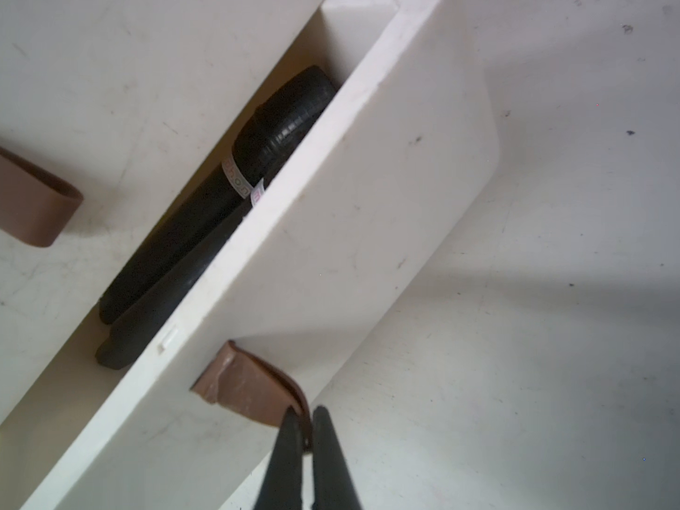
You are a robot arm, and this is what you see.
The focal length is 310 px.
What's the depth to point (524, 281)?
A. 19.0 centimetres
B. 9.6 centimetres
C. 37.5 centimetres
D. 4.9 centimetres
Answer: A. 19.0 centimetres
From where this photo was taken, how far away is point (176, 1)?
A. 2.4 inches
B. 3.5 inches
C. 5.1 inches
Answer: B. 3.5 inches
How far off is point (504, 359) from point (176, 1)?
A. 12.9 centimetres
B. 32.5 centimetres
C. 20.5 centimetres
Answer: C. 20.5 centimetres
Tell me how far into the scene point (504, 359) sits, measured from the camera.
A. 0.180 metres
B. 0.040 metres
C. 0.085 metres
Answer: A. 0.180 metres
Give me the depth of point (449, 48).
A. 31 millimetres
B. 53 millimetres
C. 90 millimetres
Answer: C. 90 millimetres
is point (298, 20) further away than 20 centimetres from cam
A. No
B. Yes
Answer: A. No
